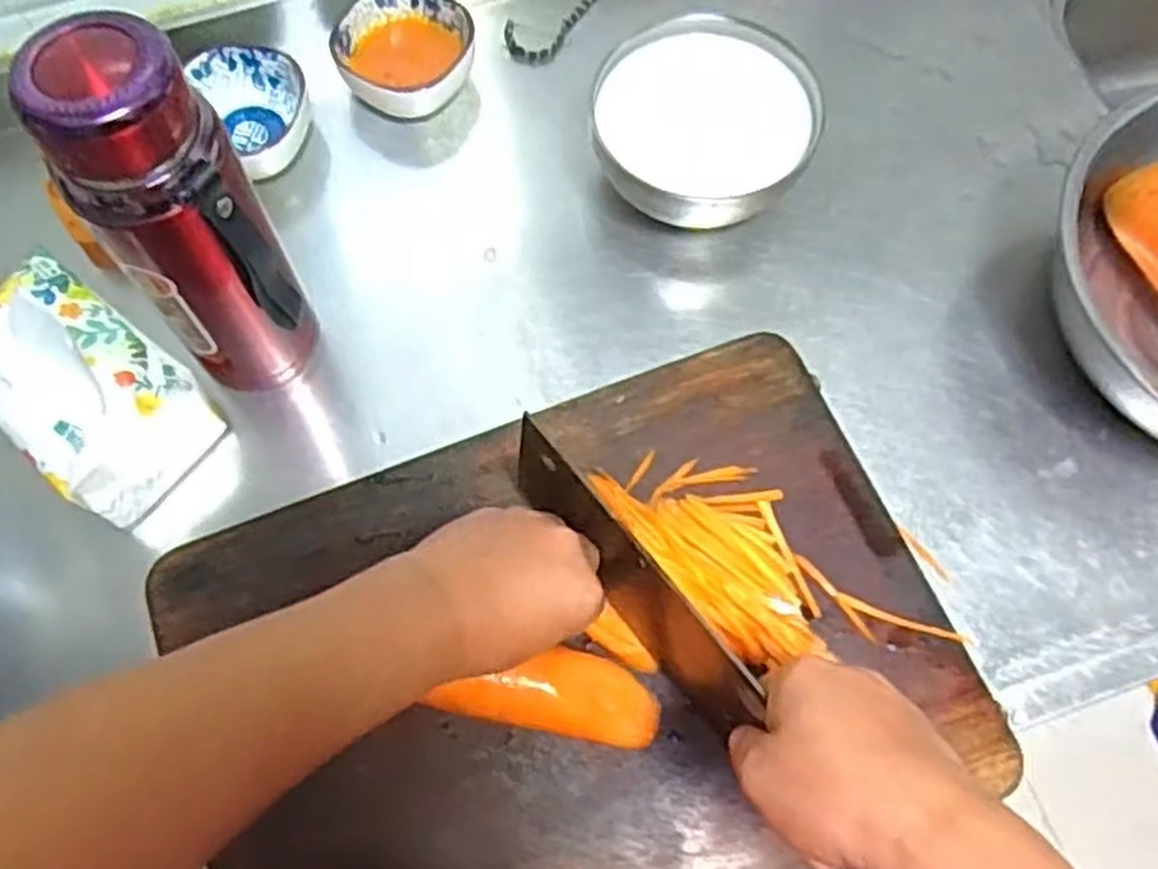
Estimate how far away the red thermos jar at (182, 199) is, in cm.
47.1
